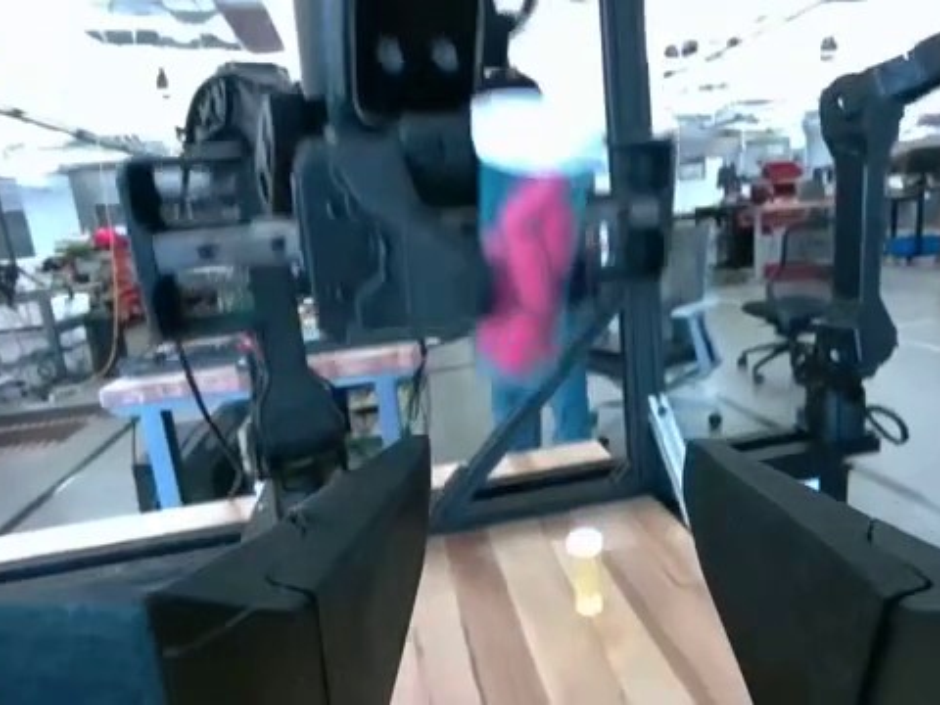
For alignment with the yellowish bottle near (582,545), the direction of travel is right.
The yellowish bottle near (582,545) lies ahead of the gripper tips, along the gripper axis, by 32.1 centimetres.
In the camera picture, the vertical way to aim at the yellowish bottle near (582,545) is down.
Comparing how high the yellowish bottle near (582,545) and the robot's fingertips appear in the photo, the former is lower.
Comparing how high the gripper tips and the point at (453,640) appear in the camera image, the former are higher.
